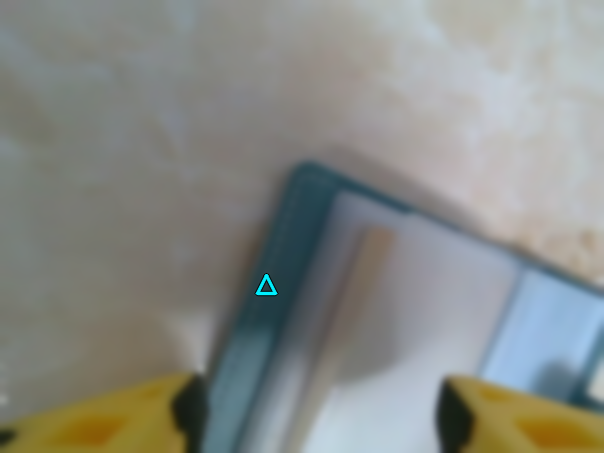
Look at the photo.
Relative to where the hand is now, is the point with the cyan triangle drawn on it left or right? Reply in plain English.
Left, that's it.
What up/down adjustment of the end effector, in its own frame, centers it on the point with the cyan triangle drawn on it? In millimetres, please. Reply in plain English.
I'd say 18 mm up.
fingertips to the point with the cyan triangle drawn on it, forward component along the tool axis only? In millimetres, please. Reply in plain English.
Roughly 20 mm ahead of the tips.
